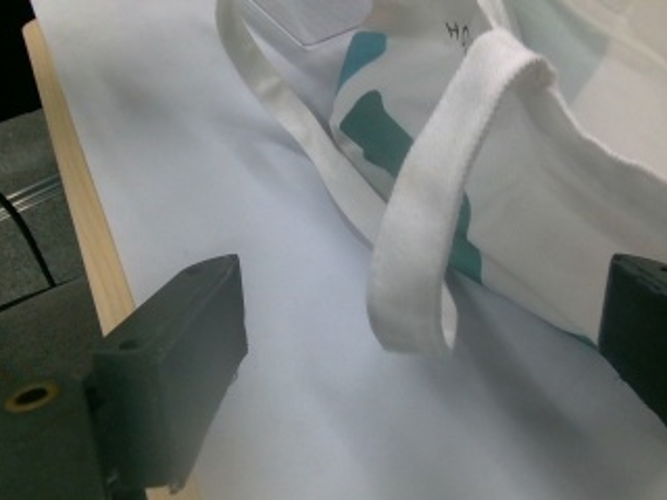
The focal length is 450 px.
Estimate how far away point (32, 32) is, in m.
0.48
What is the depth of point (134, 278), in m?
0.27
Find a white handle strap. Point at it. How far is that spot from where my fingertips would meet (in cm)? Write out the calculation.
Where the fingertips would meet: pixel (416, 275), depth ≈ 11.2 cm
White handle strap: pixel (413, 244), depth ≈ 11.9 cm
Ahead = object depth − fingertip depth = 11.9 − 11.2 = 0.7 cm
Right of the fingertips ≈ 0.0 cm
Down from the fingertips ≈ -0.8 cm
Distance = √(ahead² + right² + down²) = √(0.7² + 0.0² + (-0.8)²) = 1.1 cm
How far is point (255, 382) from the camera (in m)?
0.22
